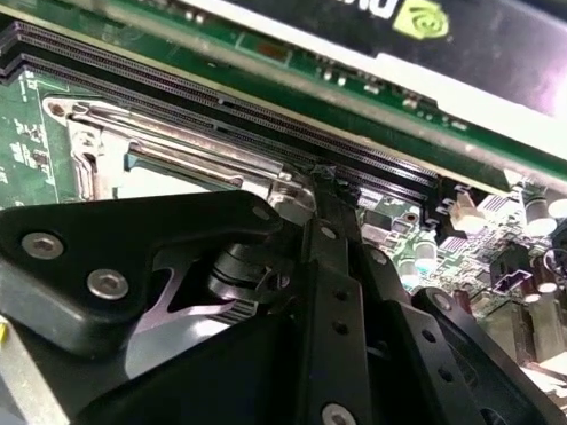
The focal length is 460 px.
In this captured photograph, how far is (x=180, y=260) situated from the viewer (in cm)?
9.8

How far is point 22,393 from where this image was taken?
0.230ft

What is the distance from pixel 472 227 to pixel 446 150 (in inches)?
1.45

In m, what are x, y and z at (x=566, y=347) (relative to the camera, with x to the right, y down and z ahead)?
(0.099, 0.047, 0.154)

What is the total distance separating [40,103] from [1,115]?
1.9 cm

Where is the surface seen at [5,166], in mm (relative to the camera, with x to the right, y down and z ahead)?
(-112, -18, 183)

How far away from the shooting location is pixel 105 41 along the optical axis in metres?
0.092

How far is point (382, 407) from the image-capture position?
0.077m

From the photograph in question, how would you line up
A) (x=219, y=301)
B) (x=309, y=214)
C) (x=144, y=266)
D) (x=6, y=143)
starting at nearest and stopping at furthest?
1. (x=144, y=266)
2. (x=219, y=301)
3. (x=309, y=214)
4. (x=6, y=143)

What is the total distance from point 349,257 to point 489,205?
0.135 ft

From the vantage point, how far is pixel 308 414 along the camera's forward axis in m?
0.060

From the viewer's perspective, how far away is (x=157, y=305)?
9.5 cm

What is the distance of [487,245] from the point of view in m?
0.163

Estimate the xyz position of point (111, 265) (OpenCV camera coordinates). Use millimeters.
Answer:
(-29, 9, 76)

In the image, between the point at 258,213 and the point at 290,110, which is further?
the point at 258,213

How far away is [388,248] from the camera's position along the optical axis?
174 mm

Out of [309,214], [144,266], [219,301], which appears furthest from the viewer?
[309,214]

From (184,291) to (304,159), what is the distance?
5.9cm

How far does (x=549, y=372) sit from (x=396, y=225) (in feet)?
0.266

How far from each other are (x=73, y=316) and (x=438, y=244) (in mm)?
107

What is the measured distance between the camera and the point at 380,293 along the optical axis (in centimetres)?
10.6

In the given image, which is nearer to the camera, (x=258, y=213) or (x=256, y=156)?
(x=258, y=213)

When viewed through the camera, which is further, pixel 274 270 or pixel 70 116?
pixel 70 116
